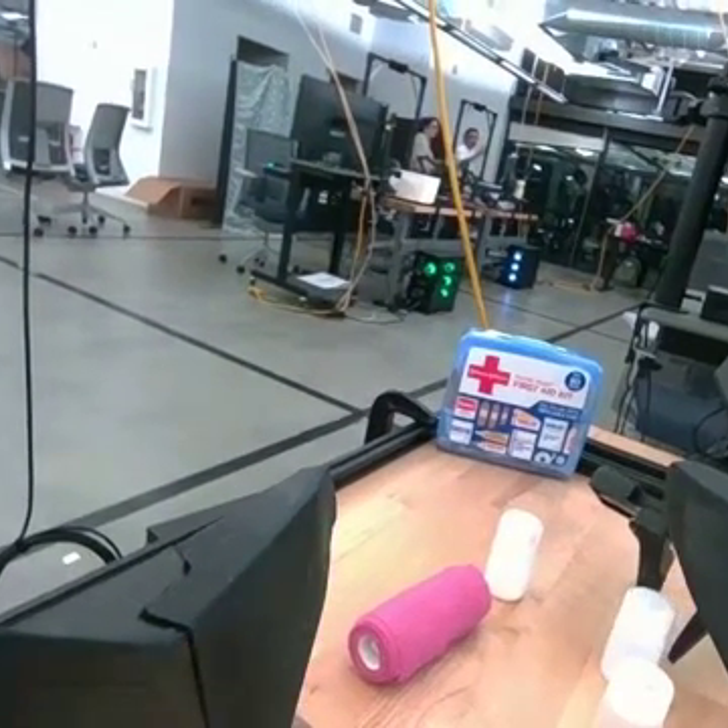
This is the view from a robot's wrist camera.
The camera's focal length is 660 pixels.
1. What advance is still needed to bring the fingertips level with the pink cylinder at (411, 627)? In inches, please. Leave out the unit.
8.6
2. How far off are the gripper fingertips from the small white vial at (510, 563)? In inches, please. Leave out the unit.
15.6
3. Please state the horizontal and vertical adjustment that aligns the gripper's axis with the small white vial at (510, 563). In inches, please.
right by 1.5, then down by 9.6
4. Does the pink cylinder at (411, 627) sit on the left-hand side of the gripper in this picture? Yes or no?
yes
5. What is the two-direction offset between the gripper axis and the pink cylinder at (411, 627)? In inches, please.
left by 1.2, then down by 8.8
